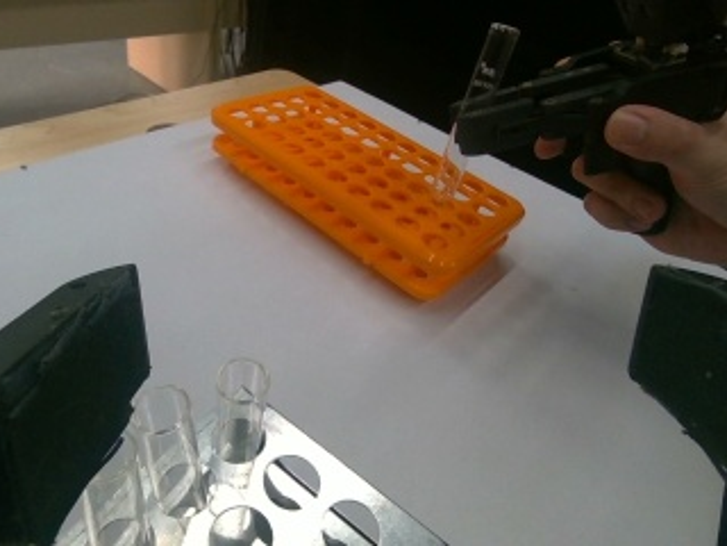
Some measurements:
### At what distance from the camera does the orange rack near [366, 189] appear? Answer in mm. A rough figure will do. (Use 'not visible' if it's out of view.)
356 millimeters.

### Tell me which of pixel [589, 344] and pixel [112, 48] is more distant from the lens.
Pixel [112, 48].

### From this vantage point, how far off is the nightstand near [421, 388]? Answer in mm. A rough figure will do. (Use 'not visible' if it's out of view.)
not visible

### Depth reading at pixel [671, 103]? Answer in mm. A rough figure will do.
247 millimeters.

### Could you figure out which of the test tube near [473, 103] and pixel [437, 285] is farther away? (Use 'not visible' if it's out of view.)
Pixel [437, 285].

